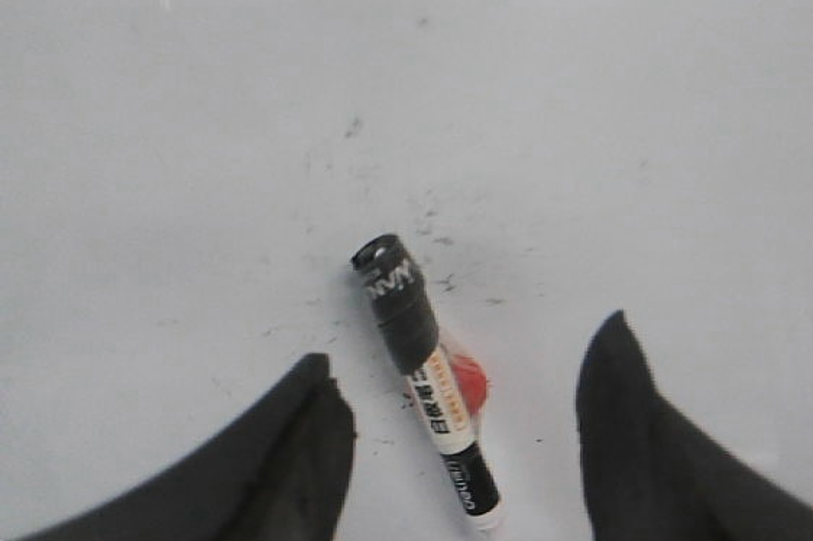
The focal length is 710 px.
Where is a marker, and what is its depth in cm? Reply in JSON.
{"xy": [394, 281], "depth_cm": 22.7}
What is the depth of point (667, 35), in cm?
22.4
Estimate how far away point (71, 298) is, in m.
0.261
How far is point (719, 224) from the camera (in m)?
0.248
